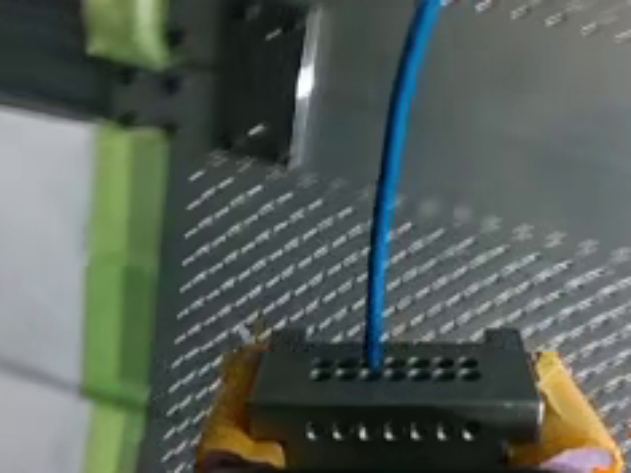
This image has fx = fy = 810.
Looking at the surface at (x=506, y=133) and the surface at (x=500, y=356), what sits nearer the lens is the surface at (x=500, y=356).
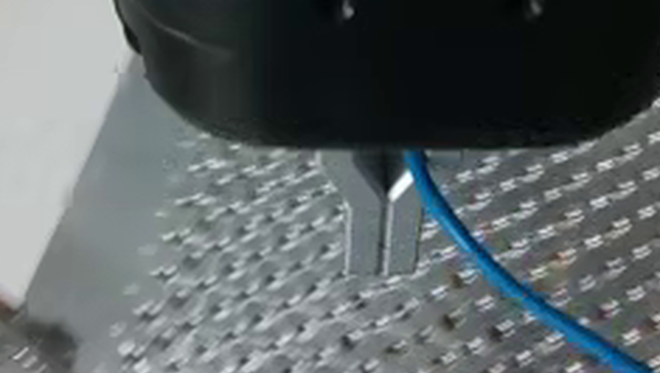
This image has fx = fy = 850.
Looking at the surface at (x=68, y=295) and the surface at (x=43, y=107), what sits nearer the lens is the surface at (x=68, y=295).
